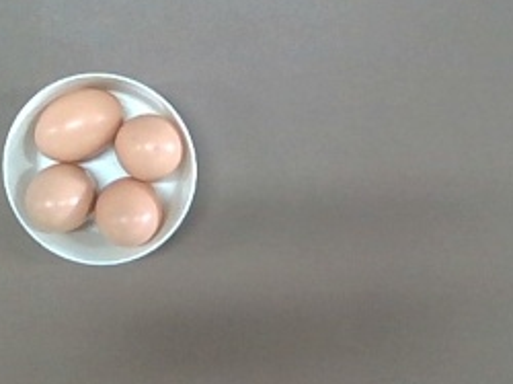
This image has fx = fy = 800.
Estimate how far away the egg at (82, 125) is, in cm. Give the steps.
True size ≈ 5.2 cm
Edge pixels: (35, 125), (120, 125)
Size in pixels = 120 - 35 = 85 px
Distance from the camera = focal length * true size / size in pixels = 800 * 5.2 / 85 = 48.9 cm
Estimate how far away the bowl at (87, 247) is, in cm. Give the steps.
True size ≈ 11.9 cm
Edge pixels: (4, 181), (193, 157)
Size in pixels = sqrt((193 - 4)^2 + (181 - 157)^2) = 191 px
Distance from the camera = focal length * true size / size in pixels = 800 * 11.9 / 191 = 49.8 cm
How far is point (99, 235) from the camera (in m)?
0.511
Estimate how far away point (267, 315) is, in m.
0.555
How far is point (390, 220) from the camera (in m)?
0.545
